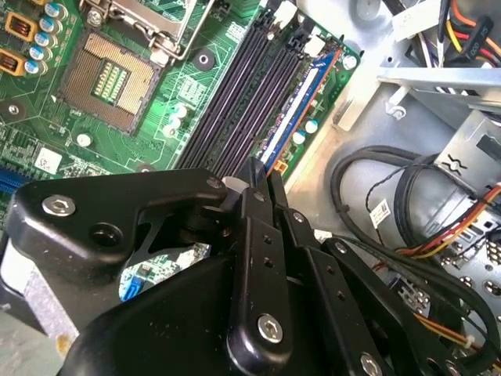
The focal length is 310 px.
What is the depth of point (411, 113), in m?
0.219
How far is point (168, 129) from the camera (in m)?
0.184
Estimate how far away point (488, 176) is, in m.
0.178
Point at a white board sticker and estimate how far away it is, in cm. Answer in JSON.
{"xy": [48, 160], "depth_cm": 18.0}
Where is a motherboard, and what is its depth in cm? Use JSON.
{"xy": [117, 86], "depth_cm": 17.1}
